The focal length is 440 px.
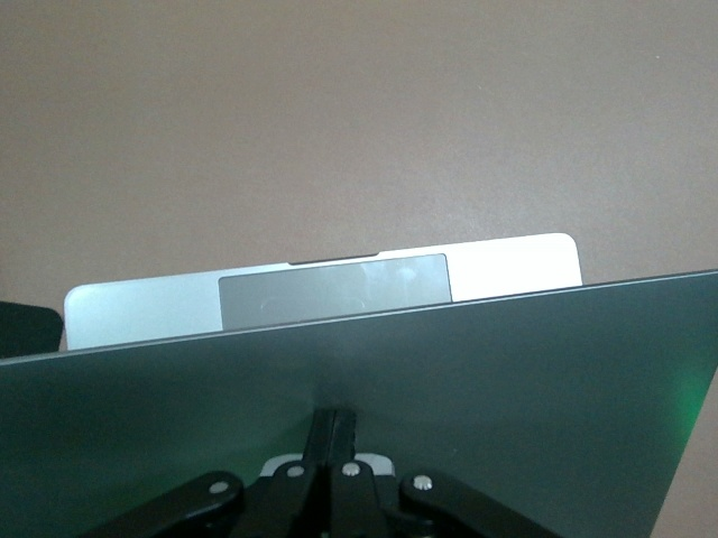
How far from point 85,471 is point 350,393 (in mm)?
100

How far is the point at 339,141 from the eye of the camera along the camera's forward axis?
0.27 m

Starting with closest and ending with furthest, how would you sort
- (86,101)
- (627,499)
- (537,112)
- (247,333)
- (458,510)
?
1. (458,510)
2. (247,333)
3. (627,499)
4. (86,101)
5. (537,112)

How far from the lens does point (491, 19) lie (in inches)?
11.44

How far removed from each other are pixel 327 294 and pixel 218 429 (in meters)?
0.12

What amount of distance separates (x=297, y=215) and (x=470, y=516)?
0.20 meters

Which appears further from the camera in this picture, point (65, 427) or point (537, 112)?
point (537, 112)

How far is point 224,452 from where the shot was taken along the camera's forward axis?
0.16 metres

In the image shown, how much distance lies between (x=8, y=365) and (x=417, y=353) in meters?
0.13

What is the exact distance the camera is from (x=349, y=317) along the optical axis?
0.14 metres

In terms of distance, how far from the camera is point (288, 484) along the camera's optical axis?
0.11m

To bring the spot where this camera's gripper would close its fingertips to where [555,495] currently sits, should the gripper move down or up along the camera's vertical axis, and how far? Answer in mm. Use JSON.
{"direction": "down", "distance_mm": 29}

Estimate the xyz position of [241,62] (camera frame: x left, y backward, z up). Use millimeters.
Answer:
(76, -272, 133)

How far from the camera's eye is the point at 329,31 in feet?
0.92

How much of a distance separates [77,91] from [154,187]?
0.08 m

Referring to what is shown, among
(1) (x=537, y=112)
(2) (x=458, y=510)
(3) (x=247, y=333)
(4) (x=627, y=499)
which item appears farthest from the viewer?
(1) (x=537, y=112)

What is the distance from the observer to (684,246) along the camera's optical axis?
28.6cm

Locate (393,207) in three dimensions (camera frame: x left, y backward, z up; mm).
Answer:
(-19, -271, 41)

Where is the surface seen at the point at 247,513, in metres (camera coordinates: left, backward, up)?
(0.025, -0.093, -0.052)

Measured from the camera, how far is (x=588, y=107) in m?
0.29

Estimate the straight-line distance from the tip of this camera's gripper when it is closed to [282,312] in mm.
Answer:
103

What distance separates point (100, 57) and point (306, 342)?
0.24 meters

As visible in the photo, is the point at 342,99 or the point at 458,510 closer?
the point at 458,510

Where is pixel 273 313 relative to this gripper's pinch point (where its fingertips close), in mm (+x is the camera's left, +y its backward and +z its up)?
(41, -87, 39)

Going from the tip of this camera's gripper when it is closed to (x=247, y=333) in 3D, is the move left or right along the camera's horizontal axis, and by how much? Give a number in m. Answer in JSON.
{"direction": "left", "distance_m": 0.026}

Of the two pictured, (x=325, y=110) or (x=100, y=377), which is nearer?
(x=100, y=377)

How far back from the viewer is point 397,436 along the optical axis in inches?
6.28
